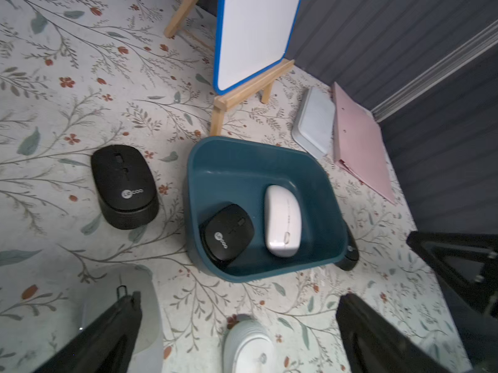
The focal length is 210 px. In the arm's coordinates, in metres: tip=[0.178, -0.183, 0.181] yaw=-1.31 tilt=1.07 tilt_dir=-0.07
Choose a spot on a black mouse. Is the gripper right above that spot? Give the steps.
Black mouse: at (125, 184)
Where the gripper would land: (162, 307)
Error right in the image ≈ -0.057 m
Error up in the image ≈ 0.109 m
Image right, in the arm's axes = (cos(yaw), sin(yaw)) = (cos(-1.31), sin(-1.31)) = (0.258, -0.966)
Image up, in the arm's axes = (-sin(yaw), cos(yaw)) = (0.966, 0.258)
Move = error right · image right + error up · image up = -0.057 · (0.258, -0.966) + 0.109 · (0.966, 0.258) = (0.091, 0.083) m
New position = tip + move = (0.178, -0.183) + (0.091, 0.083) = (0.269, -0.100) m
Distance to move = √(0.091² + 0.083²) = 0.123 m
Lined up (within 0.02 m)? 0.123 ≥ 0.02, so no
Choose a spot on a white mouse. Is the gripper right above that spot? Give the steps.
White mouse: at (281, 209)
Where the gripper would land: (162, 307)
Error right in the image ≈ 0.152 m
Error up in the image ≈ 0.123 m
Image right, in the arm's axes = (cos(yaw), sin(yaw)) = (cos(-1.31), sin(-1.31)) = (0.258, -0.966)
Image up, in the arm's axes = (-sin(yaw), cos(yaw)) = (0.966, 0.258)
Move = error right · image right + error up · image up = 0.152 · (0.258, -0.966) + 0.123 · (0.966, 0.258) = (0.158, -0.115) m
New position = tip + move = (0.178, -0.183) + (0.158, -0.115) = (0.336, -0.298) m
Distance to move = √(0.158² + (-0.115)²) = 0.195 m
Lined up (within 0.02 m)? 0.195 ≥ 0.02, so no
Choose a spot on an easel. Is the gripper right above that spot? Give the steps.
Easel: at (225, 101)
Where the gripper would land: (162, 307)
Error right in the image ≈ 0.028 m
Error up in the image ≈ 0.218 m
Image right, in the arm's axes = (cos(yaw), sin(yaw)) = (cos(-1.31), sin(-1.31)) = (0.258, -0.966)
Image up, in the arm's axes = (-sin(yaw), cos(yaw)) = (0.966, 0.258)
Move = error right · image right + error up · image up = 0.028 · (0.258, -0.966) + 0.218 · (0.966, 0.258) = (0.218, 0.029) m
New position = tip + move = (0.178, -0.183) + (0.218, 0.029) = (0.396, -0.154) m
Distance to move = √(0.218² + 0.029²) = 0.220 m
Lined up (within 0.02 m)? 0.220 ≥ 0.02, so no
